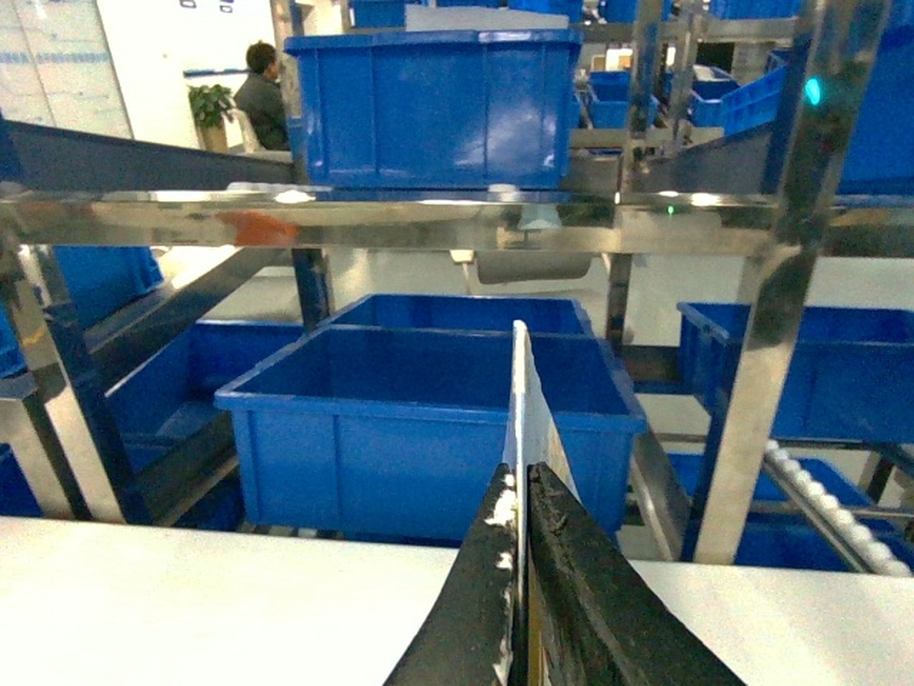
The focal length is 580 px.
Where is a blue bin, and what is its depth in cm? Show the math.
Position in the image: (436, 107)
Edges: (304, 109), (567, 109)
Apparent size = 567 − 304 = 263 px
Real size ≈ 31.3 cm
Depth = focal length × real size ÷ apparent size = 580 × 31.3 ÷ 263 = 69.0 cm
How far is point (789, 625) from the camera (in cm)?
49.6
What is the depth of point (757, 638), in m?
0.48
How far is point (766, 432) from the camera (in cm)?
47.7
